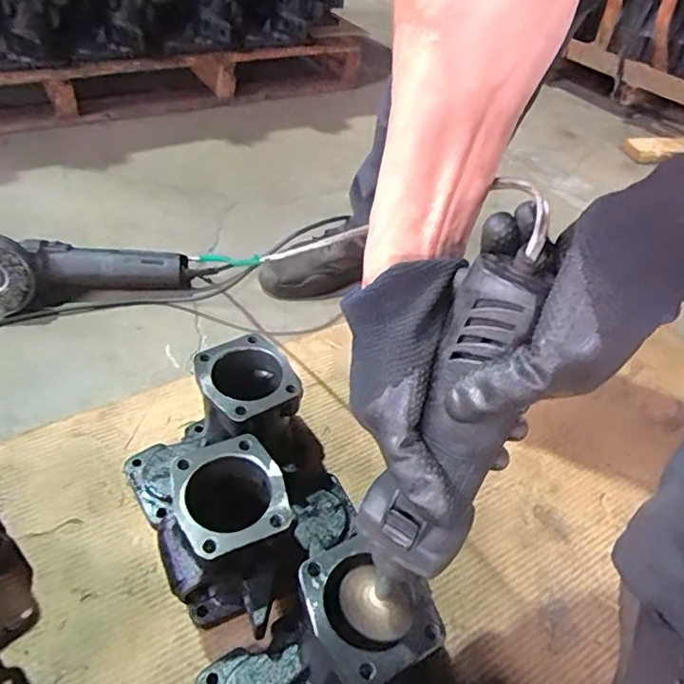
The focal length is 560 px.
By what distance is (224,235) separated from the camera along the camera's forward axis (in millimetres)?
947

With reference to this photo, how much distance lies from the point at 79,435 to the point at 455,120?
1.802 ft

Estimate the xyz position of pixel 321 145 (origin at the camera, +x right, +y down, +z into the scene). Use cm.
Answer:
(-4.3, -41.7, 118.9)

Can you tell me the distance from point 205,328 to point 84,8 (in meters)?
0.783

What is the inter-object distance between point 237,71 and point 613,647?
4.112ft

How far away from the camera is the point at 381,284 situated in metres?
0.295

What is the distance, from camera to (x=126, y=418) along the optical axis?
66.3 cm

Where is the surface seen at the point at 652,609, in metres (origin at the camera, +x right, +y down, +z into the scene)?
(0.266, 0.230, 0.480)

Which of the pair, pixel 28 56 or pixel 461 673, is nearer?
pixel 461 673

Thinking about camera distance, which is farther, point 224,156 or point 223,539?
point 224,156

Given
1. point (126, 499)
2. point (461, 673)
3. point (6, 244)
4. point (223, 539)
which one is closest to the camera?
point (223, 539)

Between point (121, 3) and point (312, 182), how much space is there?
1.610ft

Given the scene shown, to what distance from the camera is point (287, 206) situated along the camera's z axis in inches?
40.58

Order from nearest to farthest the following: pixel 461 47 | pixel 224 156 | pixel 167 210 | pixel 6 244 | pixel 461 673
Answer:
1. pixel 461 47
2. pixel 461 673
3. pixel 6 244
4. pixel 167 210
5. pixel 224 156

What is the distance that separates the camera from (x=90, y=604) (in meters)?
0.518

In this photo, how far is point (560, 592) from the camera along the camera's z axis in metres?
0.569

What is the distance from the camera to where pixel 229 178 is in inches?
43.11

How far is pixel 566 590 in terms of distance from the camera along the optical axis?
1.874 feet

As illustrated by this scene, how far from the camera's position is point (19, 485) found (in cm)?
59.2

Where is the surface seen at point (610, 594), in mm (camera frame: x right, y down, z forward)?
(274, 258, 571)

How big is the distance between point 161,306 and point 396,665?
1.900ft

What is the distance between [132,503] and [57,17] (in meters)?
0.962

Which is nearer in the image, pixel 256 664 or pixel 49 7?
pixel 256 664
